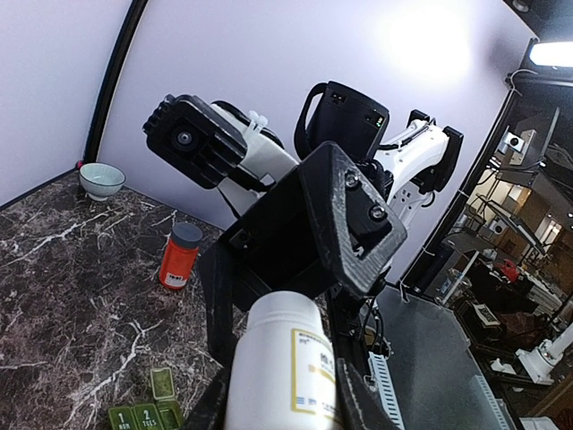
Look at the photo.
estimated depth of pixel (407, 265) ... 88.0 cm
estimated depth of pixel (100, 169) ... 63.7 cm
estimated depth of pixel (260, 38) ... 65.2 cm
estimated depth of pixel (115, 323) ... 38.4 cm
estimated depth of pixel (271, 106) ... 71.7 cm
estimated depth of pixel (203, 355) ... 41.4 cm
